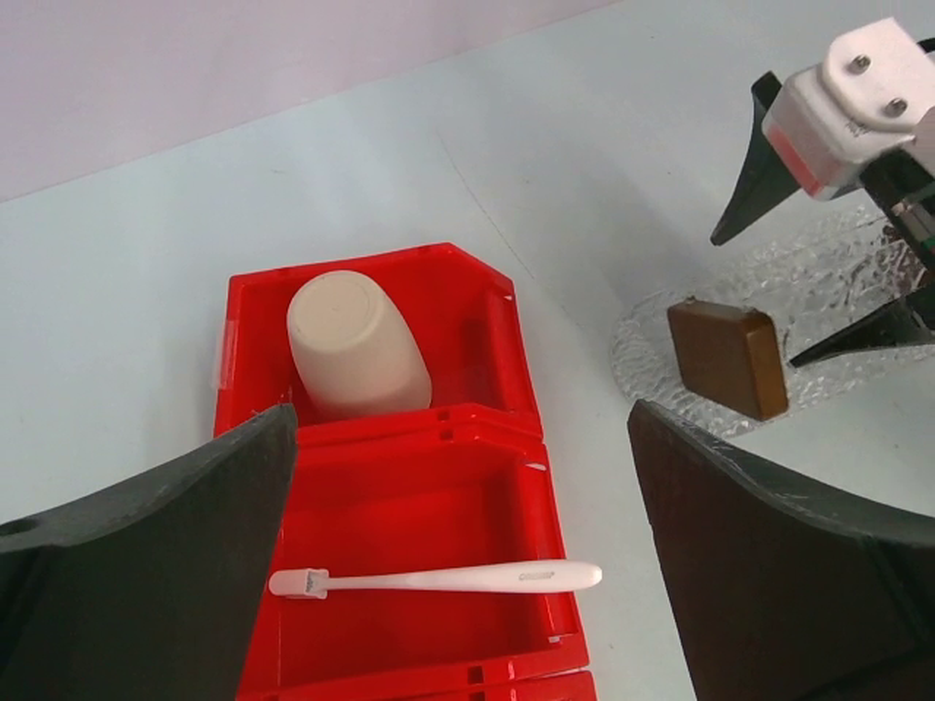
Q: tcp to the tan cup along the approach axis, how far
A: ~12.4 centimetres
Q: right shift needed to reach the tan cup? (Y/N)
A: N
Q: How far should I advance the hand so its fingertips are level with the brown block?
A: ~12.7 centimetres
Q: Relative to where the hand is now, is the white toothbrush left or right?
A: Right
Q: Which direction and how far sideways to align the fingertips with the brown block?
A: 14.5 centimetres to the right
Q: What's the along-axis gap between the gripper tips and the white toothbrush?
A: ~1.1 centimetres
